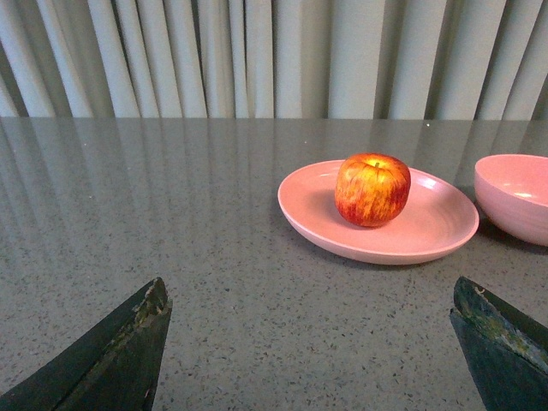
I'd like to know the width of the apple at 372,187.
A) 67 mm
B) 39 mm
C) 13 mm
D) 22 mm
A) 67 mm
